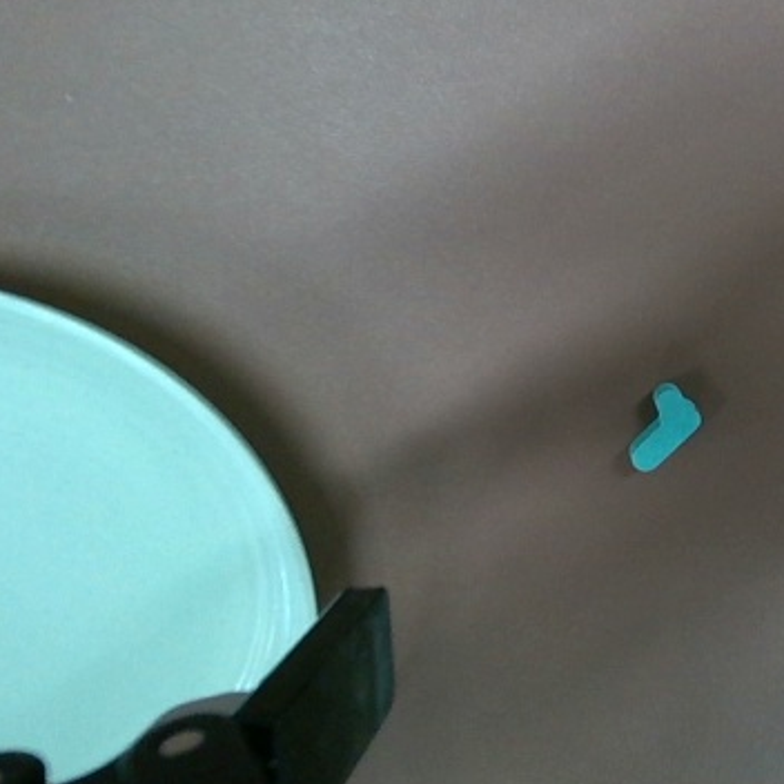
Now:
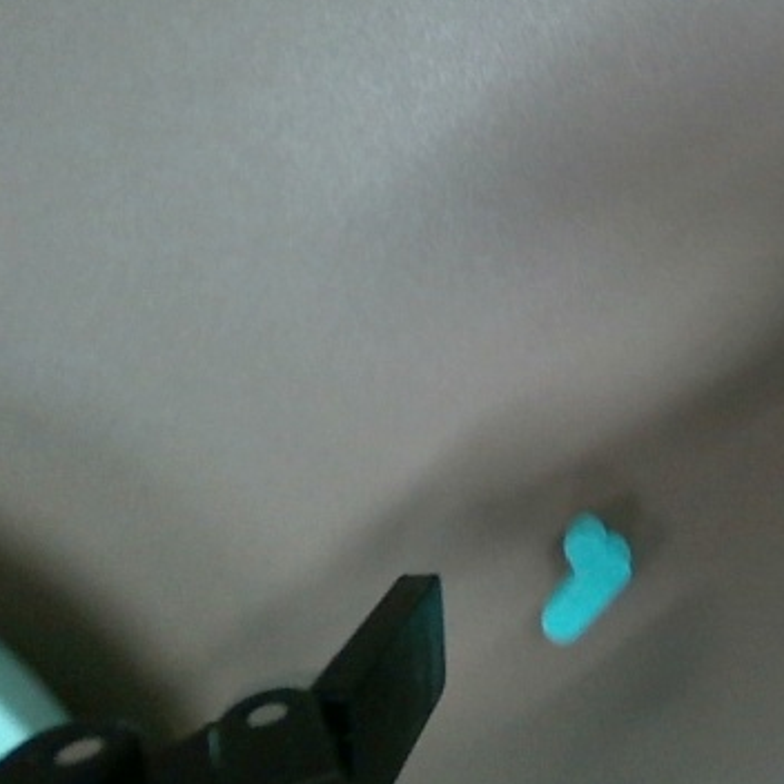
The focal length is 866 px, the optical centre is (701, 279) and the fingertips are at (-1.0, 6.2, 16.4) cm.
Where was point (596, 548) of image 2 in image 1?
[674, 404]
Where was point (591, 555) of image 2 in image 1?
[670, 409]
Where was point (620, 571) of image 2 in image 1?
[692, 422]
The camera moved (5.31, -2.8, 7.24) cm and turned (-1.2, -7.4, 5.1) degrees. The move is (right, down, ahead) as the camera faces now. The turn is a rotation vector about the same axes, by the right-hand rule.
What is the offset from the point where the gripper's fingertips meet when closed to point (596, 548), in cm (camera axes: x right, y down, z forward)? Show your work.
Same point in image 1: (674, 404)
Lens distortion: small
Corrected for the turn = (674, 404) rotated by (1.2, 7.4, -5.1) degrees = (796, 383)
Parallax in x = 796 − 596 = 200 px
Pixels from centre = 796 − 701 = 95 px
Depth = (focal length × move right − pixels from centre × move ahead) ÷ parallax = (866 × 5.31 − 95 × 7.24) ÷ 200 = (4598.46 − 687.8) ÷ 200 = 3910.66 ÷ 200 = 19.6 cm
Right of the camera = (x − centre x) × depth ÷ focal length = (596 − 701) × 19.6 ÷ 866 = -2.4 cm
Down from the camera = (y − centre y) × depth ÷ focal length = (548 − 279) × 19.6 ÷ 866 = 6.1 cm
From the fingertips = (right, down, depth) − fingertips = (-2.4, 6.1, 19.6) − (-1.0, 6.2, 16.4) = (-1.4, -0.1, 3.2) cm
Between the fingers? no
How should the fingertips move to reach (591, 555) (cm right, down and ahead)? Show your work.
Same point in image 1: (670, 409)
Lens distortion: small
Corrected for the turn = (670, 409) rotated by (1.2, 7.4, -5.1) degrees = (793, 388)
Parallax in x = 793 − 591 = 202 px
Pixels from centre = 793 − 701 = 92 px
Depth = (focal length × move right − pixels from centre × move ahead) ÷ parallax = (866 × 5.31 − 92 × 7.24) ÷ 202 = (4598.46 − 666.08) ÷ 202 = 3932.38 ÷ 202 = 19.5 cm
Right of the camera = (x − centre x) × depth ÷ focal length = (591 − 701) × 19.5 ÷ 866 = -2.5 cm
Down from the camera = (y − centre y) × depth ÷ focal length = (555 − 279) × 19.5 ÷ 866 = 6.2 cm
From the fingertips = (right, down, depth) − fingertips = (-2.5, 6.2, 19.5) − (-1.0, 6.2, 16.4) = (-1.5, 0.0, 3.1) cm
Between the fingers? no
